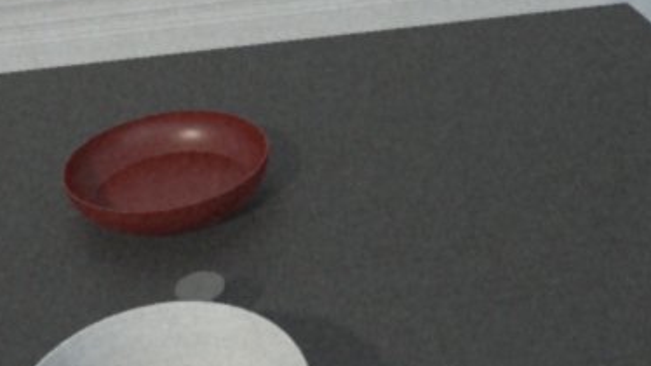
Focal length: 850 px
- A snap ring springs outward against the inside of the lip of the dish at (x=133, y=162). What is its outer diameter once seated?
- 143 mm
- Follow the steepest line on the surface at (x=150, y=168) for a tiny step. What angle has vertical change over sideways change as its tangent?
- 0°
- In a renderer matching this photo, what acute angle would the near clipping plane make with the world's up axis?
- 31°
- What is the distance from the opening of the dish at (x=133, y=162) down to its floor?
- 28 mm
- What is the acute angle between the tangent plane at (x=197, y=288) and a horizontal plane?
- 0°
